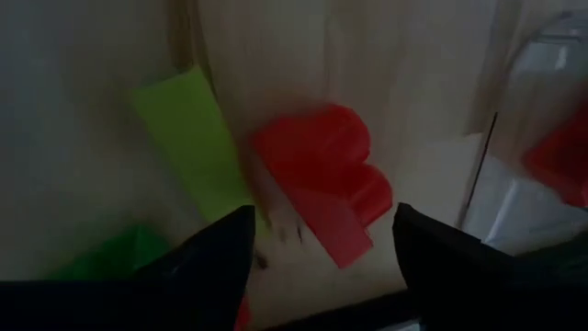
Query: Suppose someone at the camera is told the light-green long block at pixel (x=187, y=138) is leftward of the chunky red block at pixel (x=321, y=179). Were they told the truth?
Result: Yes
Query: Suppose the light-green long block at pixel (x=187, y=138) and a cup placed at the exact middle of the image trade positions. Which way does the light-green long block at pixel (x=187, y=138) travel, left or right?
Result: Right
